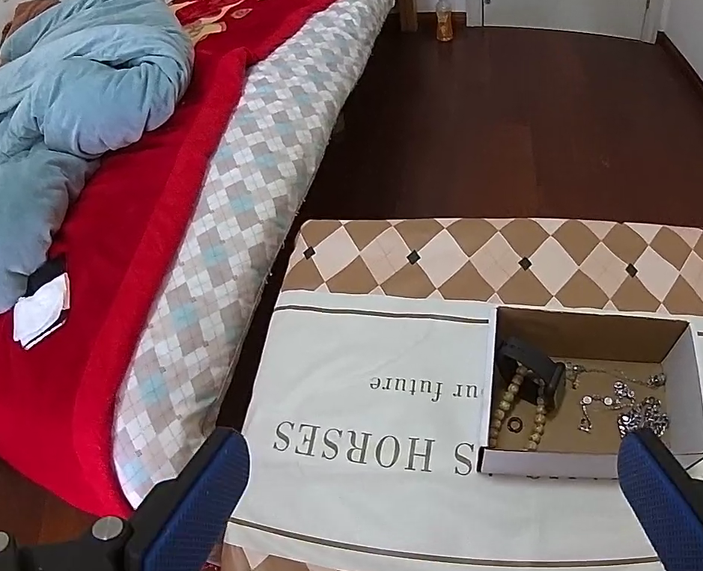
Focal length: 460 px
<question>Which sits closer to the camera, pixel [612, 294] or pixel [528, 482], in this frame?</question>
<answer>Pixel [528, 482]</answer>
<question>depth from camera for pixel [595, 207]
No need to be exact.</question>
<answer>42 inches</answer>
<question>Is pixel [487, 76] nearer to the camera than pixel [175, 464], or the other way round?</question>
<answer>Pixel [175, 464]</answer>
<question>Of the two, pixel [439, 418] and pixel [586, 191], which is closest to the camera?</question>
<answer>Pixel [439, 418]</answer>
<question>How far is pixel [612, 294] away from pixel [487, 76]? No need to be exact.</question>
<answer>56 inches</answer>
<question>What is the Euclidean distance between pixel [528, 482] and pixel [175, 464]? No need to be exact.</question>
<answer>13 inches</answer>
